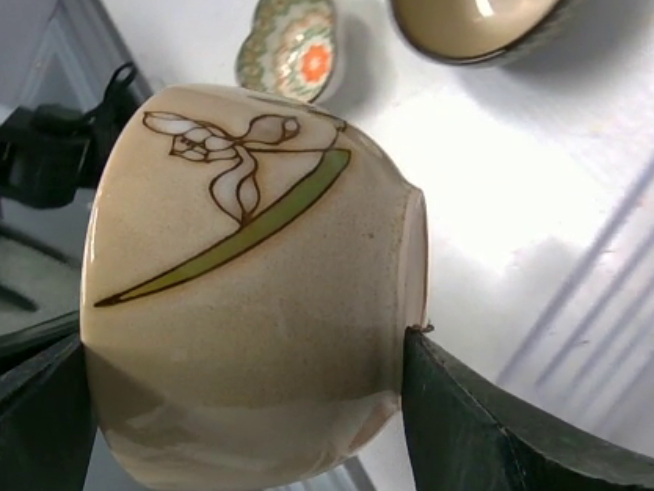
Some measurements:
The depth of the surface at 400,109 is 42.8 cm.
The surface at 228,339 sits 12.3 cm from the camera.
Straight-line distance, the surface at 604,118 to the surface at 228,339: 28.9 cm.
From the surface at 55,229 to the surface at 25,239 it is 57.9 cm.
